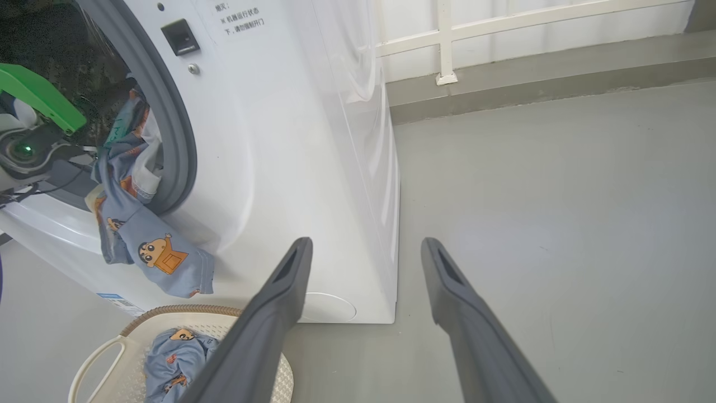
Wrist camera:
How much distance separates the camera from the grey gasket seen at <179, 140>?
26.0 centimeters

Estimate how far from the lens the surface at <151, 200> is.
32.4 centimeters

Compute the depth of the white railing seen at <442, 39> in camera coordinates.
83.9 centimeters

What's the distance to the surface at <457, 102> from the camera position?
88.8 centimeters

